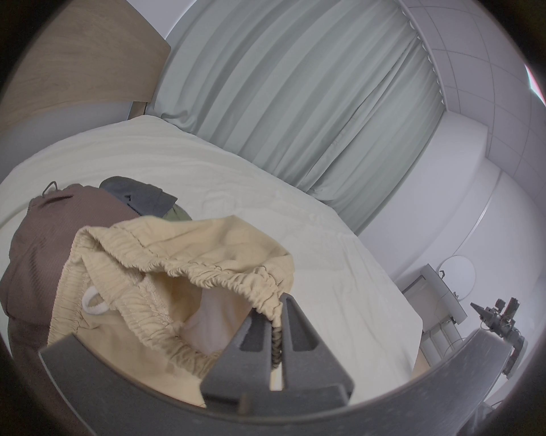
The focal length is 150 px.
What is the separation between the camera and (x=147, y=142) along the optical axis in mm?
412

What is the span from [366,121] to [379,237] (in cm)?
157.0

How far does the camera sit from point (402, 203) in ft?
5.42

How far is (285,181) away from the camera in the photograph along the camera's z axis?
136.9 cm

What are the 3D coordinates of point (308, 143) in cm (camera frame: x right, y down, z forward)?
(30.2, -64.6, 116.3)

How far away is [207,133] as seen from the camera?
0.91 metres

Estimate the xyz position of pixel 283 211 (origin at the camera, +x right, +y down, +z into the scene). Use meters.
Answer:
(0.050, -0.032, 0.662)

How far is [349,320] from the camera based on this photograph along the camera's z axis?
0.33 meters

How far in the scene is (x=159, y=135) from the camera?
51.5 centimetres

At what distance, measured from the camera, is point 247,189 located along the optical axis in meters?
0.63

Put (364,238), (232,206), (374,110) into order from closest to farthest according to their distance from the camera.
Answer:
1. (232,206)
2. (374,110)
3. (364,238)

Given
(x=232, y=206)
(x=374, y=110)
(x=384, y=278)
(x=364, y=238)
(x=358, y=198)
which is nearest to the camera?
(x=232, y=206)

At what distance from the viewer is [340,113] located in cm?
102.3

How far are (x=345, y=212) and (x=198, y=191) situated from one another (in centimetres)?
179.3

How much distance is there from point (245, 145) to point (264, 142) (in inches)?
5.94

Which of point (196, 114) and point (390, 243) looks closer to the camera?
point (196, 114)

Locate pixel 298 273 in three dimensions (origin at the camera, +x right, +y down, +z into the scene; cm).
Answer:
(6.7, 14.4, 37.2)

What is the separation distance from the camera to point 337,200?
5.353 feet

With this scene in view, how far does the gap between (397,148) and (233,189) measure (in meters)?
1.97

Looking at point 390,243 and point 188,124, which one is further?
point 390,243

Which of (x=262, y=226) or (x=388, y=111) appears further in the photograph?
(x=388, y=111)

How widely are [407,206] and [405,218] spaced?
17.8 cm

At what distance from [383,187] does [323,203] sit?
0.93 meters
